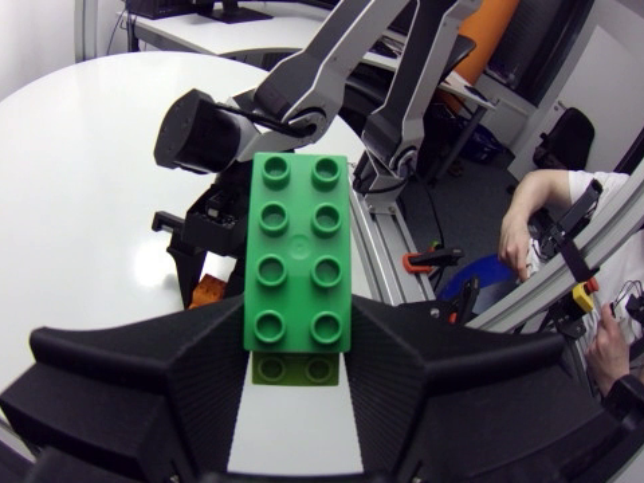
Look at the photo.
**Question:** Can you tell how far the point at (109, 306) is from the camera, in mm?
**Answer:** Roughly 281 millimeters from the viewpoint.

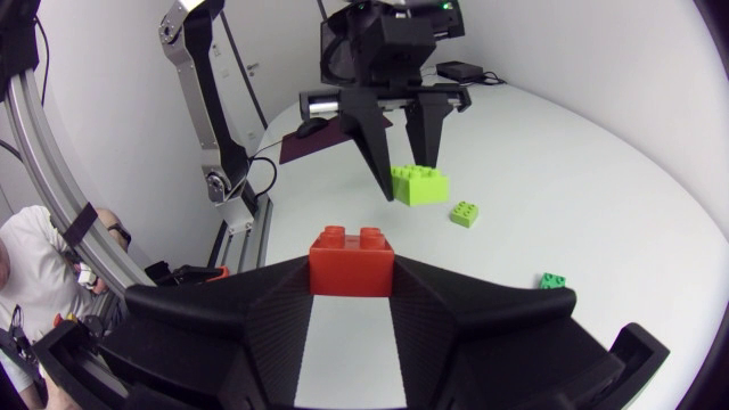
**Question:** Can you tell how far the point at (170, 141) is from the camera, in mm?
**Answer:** Roughly 1519 millimeters from the viewpoint.

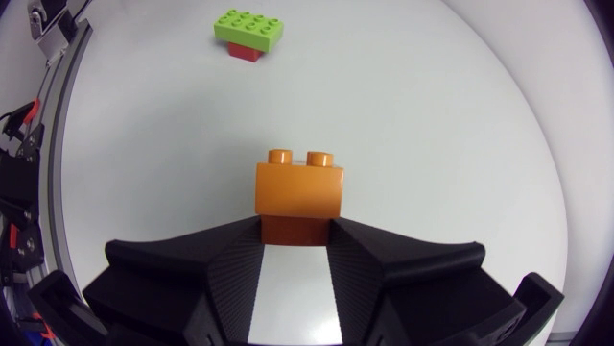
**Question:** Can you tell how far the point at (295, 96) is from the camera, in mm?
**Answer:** Roughly 196 millimeters from the viewpoint.

